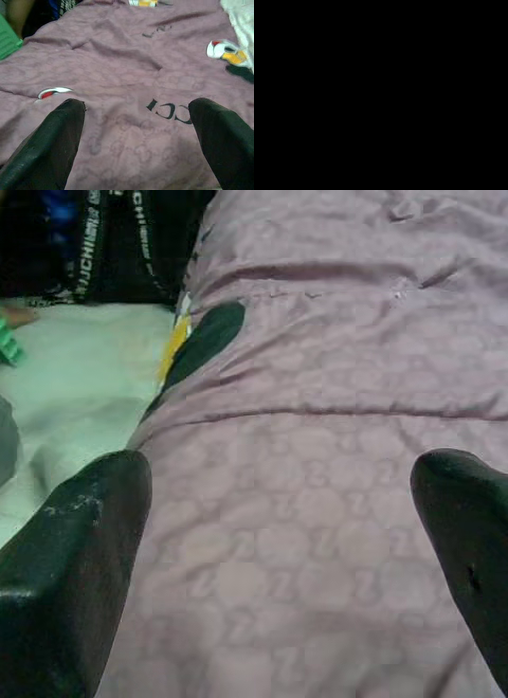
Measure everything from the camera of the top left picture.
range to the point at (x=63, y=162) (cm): 7
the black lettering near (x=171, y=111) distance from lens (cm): 17
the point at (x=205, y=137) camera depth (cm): 9
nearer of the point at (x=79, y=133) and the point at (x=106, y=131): point at (x=79, y=133)
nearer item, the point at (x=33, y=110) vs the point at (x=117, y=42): point at (x=33, y=110)
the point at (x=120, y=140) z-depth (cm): 15
